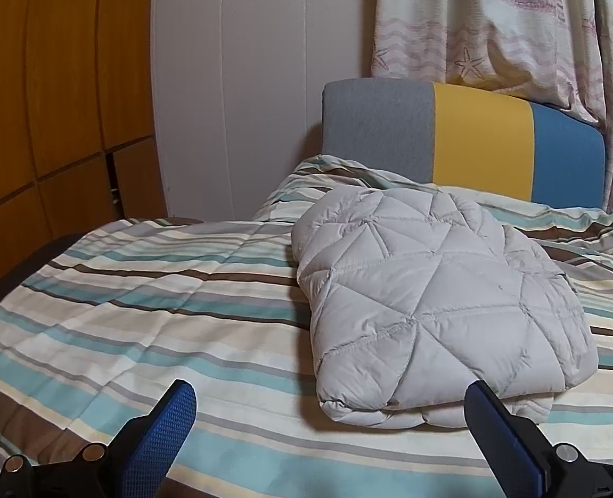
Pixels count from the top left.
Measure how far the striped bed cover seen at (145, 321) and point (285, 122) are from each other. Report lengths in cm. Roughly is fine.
roughly 120 centimetres
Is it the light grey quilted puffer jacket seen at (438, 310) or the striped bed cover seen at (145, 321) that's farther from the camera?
The striped bed cover lies farther out.
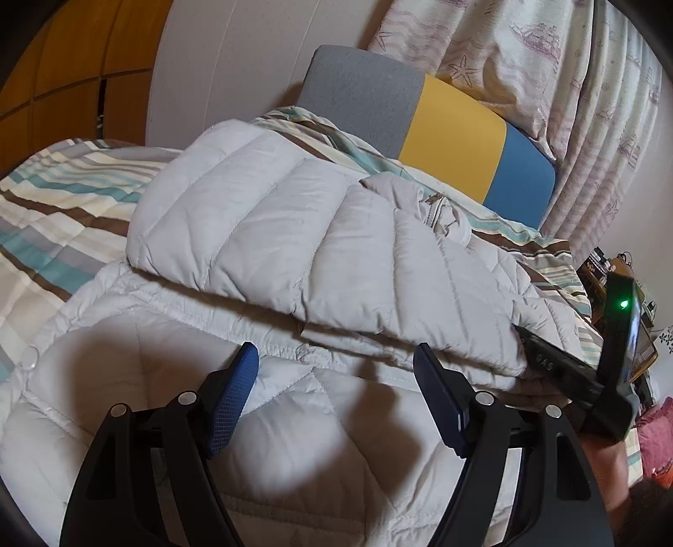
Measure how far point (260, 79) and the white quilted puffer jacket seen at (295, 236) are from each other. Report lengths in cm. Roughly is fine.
roughly 119 centimetres
